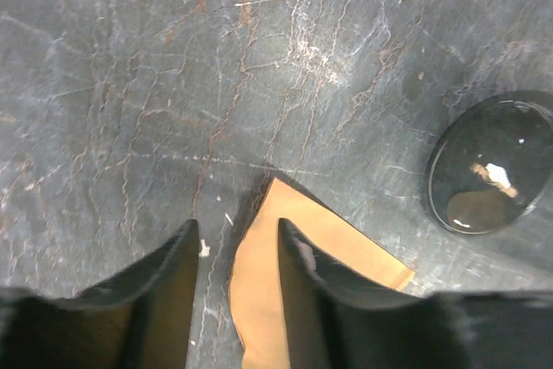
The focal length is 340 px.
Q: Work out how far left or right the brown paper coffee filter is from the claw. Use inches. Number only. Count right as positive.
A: 0.4
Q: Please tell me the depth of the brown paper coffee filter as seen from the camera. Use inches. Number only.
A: 7.7
